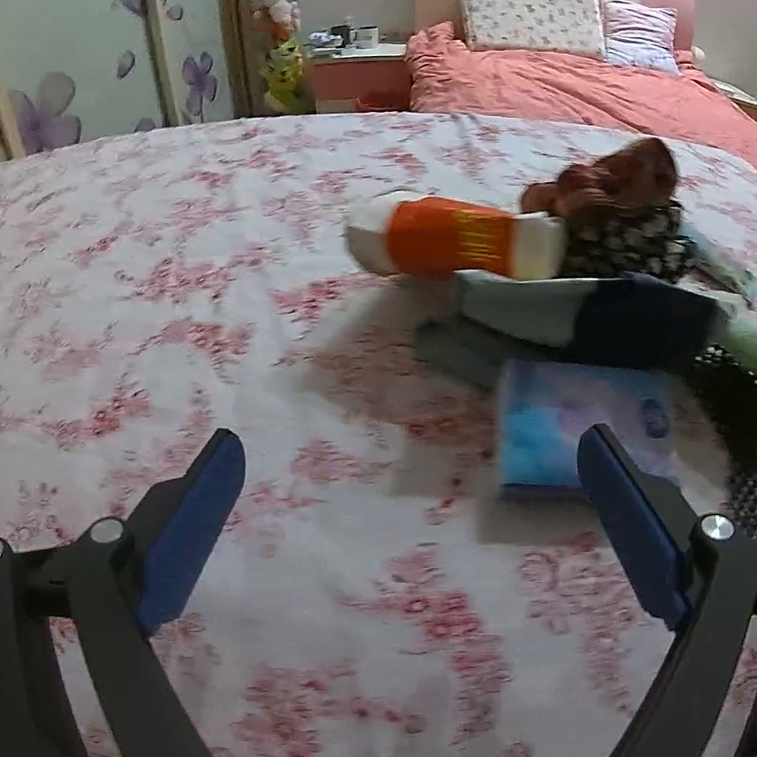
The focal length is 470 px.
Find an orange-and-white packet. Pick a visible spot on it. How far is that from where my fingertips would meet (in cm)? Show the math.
Where the fingertips would meet: pixel (413, 437), depth ≈ 13.1 cm
Orange-and-white packet: pixel (401, 231), depth ≈ 19.5 cm
Forward = object depth - fingertip depth = 19.5 - 13.1 = 6.4 cm
Right of the fingertips ≈ -0.5 cm
Down from the fingertips ≈ -7.0 cm
Distance = sqrt(forward^2 + right^2 + down^2) = sqrt(6.4^2 + (-0.5)^2 + (-7.0)^2) = 9.5 cm
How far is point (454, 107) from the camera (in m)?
1.240
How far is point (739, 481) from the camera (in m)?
0.164
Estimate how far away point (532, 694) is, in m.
0.112
